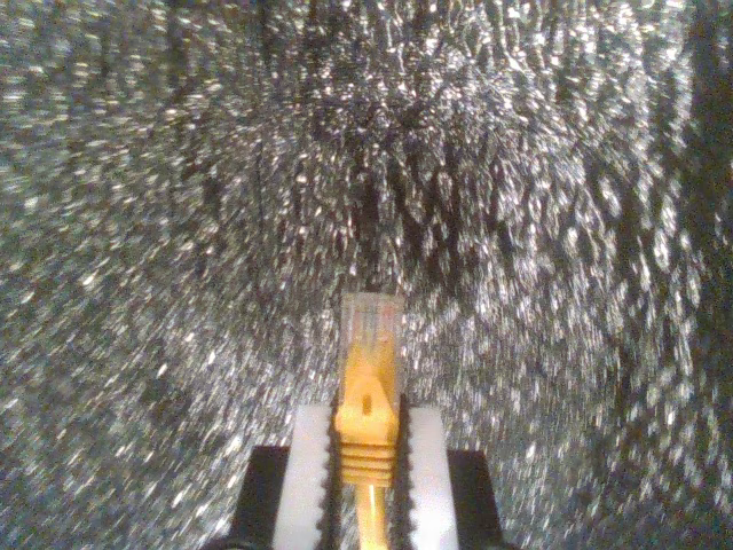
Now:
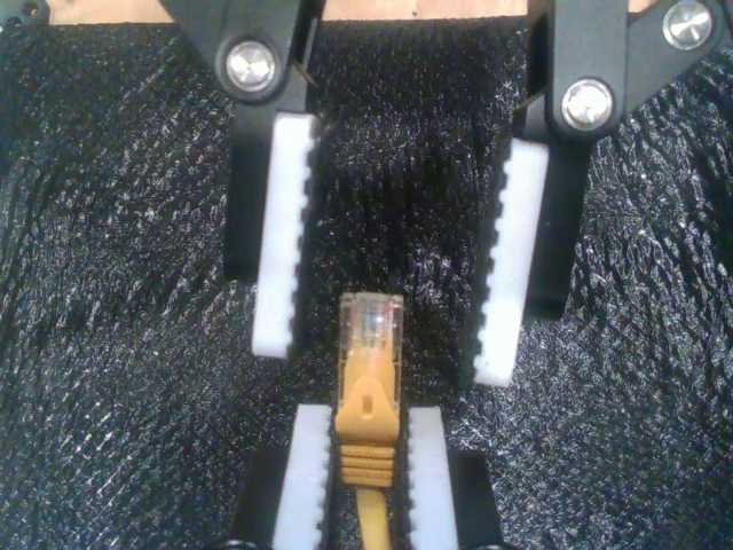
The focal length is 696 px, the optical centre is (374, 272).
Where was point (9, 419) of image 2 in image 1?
out of view
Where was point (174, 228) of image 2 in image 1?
out of view
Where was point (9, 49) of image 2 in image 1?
out of view
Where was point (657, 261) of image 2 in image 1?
[581, 219]
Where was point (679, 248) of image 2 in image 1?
[624, 198]
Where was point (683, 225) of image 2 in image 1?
[640, 156]
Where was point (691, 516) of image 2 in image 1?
out of view
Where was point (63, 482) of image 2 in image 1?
out of view
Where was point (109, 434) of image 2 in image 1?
out of view
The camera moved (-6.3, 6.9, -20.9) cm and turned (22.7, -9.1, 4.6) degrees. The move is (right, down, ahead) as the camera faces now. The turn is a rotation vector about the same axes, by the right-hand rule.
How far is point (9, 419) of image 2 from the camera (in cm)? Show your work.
In image 1: out of view, so can't triangulate
Depth by eye ≈ 42.3 cm
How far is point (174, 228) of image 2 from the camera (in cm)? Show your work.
In image 1: out of view, so can't triangulate
Depth by eye ≈ 42.5 cm
